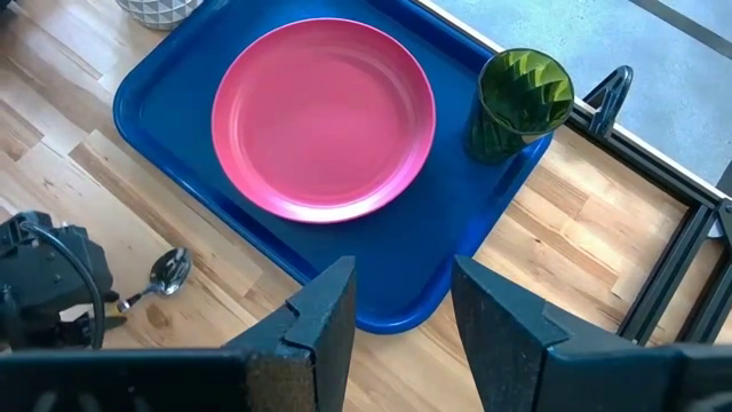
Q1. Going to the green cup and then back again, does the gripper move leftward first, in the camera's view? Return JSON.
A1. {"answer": "no"}

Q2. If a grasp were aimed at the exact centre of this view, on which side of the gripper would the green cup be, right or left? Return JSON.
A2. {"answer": "right"}

